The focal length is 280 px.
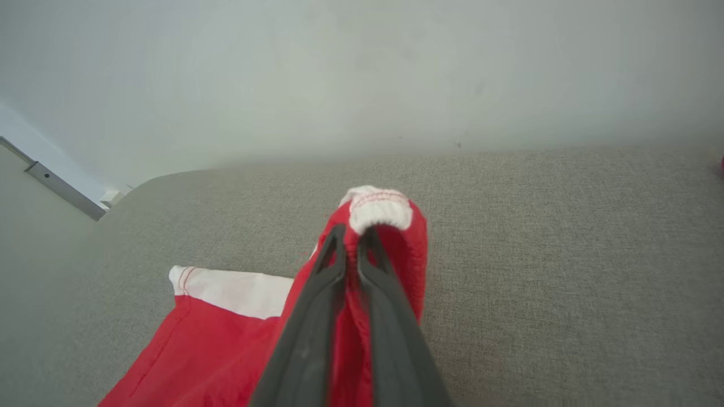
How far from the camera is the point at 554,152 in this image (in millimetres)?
253

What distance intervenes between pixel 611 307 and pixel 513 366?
0.065m

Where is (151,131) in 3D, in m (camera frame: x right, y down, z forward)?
(-0.453, -0.149, 0.586)

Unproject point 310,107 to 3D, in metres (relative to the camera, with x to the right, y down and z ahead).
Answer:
(-0.079, -0.146, 0.433)

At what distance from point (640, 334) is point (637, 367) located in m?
0.018

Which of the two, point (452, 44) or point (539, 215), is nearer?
point (539, 215)

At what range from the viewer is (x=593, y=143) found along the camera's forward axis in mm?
354

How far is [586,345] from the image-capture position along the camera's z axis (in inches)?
5.51

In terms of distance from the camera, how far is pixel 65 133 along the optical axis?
0.689 meters

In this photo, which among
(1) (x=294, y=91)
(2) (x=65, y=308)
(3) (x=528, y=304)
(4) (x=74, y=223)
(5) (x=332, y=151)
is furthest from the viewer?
(4) (x=74, y=223)

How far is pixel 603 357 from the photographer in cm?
13.4

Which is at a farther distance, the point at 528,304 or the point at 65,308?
the point at 65,308

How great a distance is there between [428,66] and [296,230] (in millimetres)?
257

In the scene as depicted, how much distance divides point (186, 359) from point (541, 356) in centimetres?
22.1

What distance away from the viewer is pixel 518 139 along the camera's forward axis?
0.380m

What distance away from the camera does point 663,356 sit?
0.417ft

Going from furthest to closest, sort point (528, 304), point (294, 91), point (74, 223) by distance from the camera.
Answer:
point (74, 223), point (294, 91), point (528, 304)

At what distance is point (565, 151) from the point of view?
24.9 centimetres

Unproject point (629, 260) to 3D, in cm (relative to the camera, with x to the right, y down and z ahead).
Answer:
(16.3, 3.7, 16.3)

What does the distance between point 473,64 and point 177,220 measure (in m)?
0.403

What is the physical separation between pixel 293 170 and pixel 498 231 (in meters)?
0.249

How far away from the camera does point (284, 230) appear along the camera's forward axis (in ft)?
0.861
